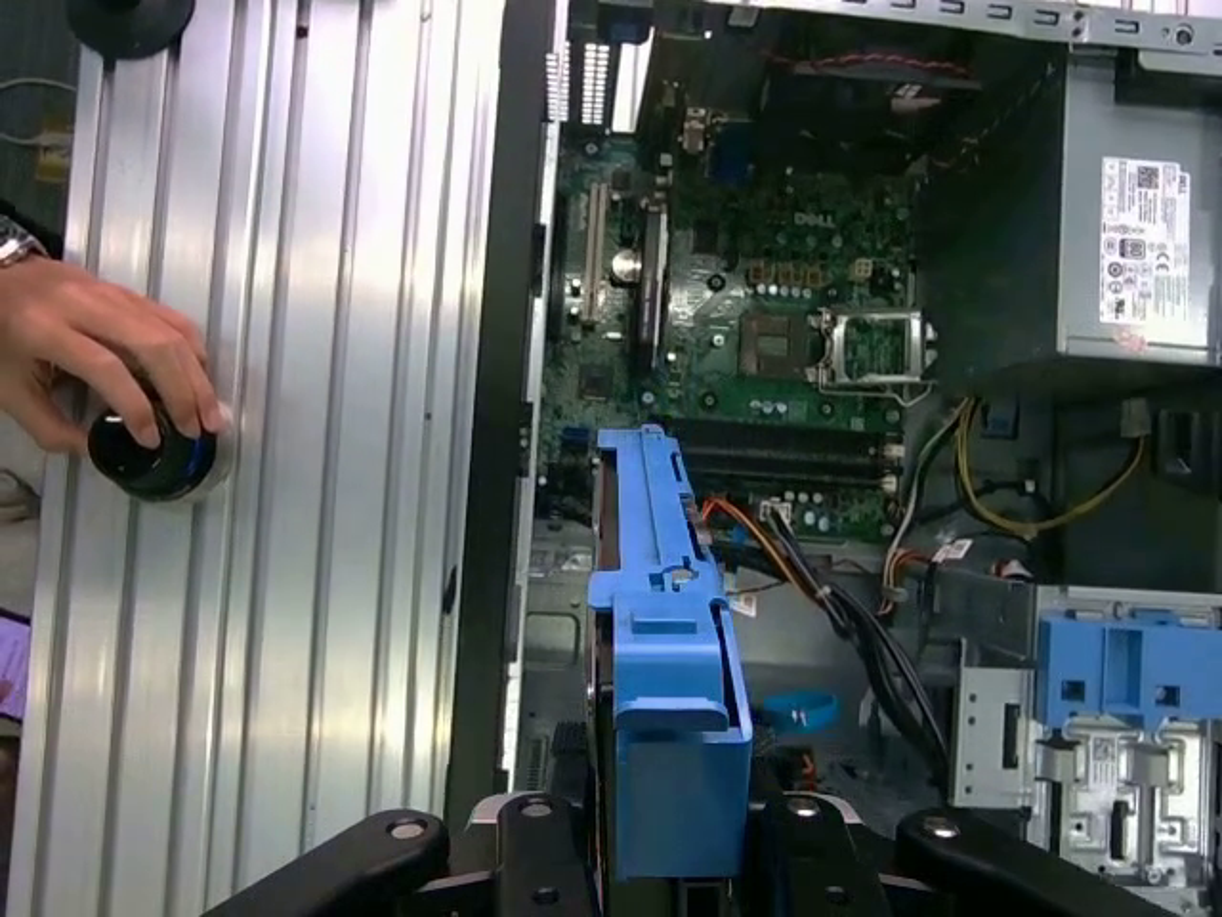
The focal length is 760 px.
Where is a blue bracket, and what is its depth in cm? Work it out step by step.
Position in the image: (1142, 669)
Edges: (1129, 618), (1129, 723)
Apparent span = 723 - 618 = 105 px
True span ~ 4.6 cm
Distance from the camera = focal length * true span / apparent span = 760 * 4.6 / 105 = 33.3 cm
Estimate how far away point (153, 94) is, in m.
0.486
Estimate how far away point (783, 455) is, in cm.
46.8
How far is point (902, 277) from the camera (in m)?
0.482
